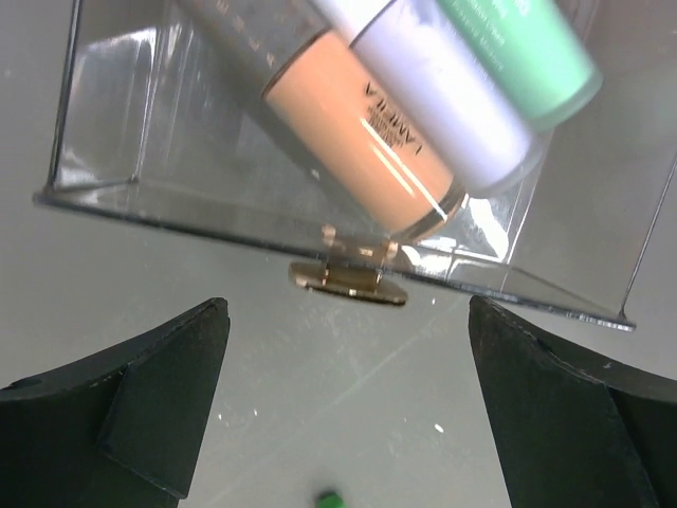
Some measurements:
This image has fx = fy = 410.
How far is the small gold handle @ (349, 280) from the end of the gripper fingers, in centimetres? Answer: 2.5 cm away.
